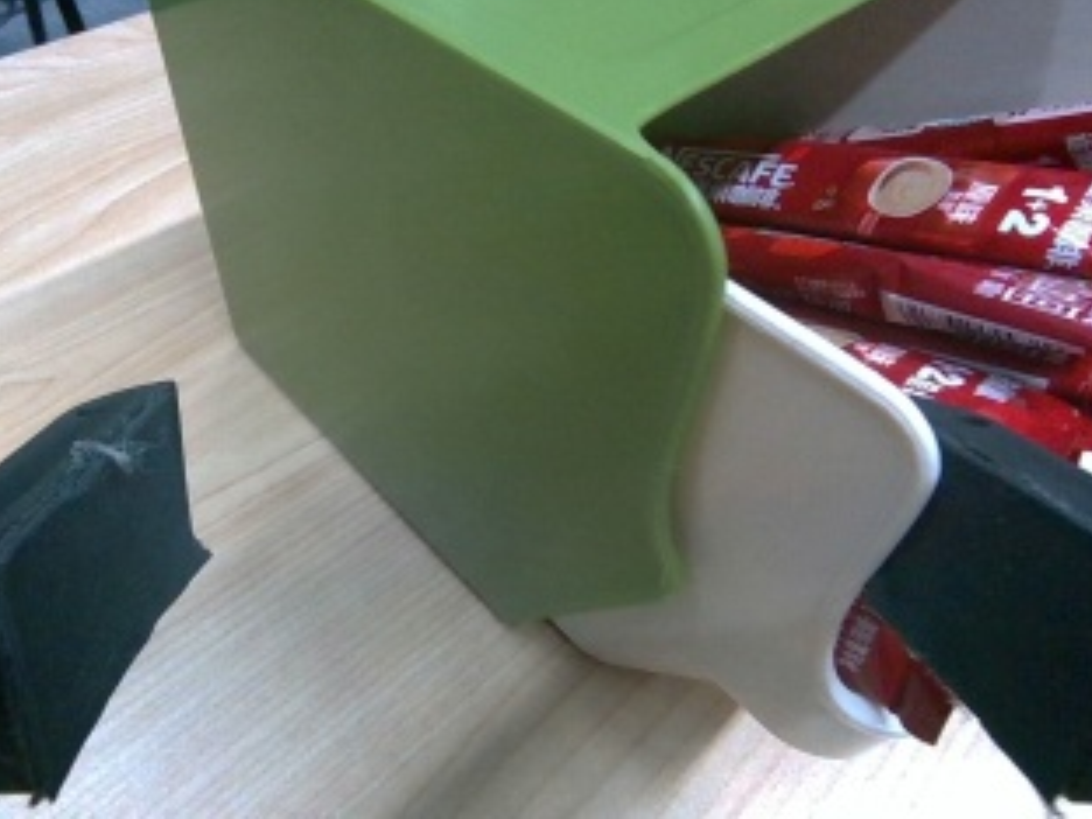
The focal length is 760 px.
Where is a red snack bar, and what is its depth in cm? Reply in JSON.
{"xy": [1044, 316], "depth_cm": 12.2}
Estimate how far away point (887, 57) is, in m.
0.169
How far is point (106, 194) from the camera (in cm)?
27.8
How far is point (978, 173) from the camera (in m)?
0.144
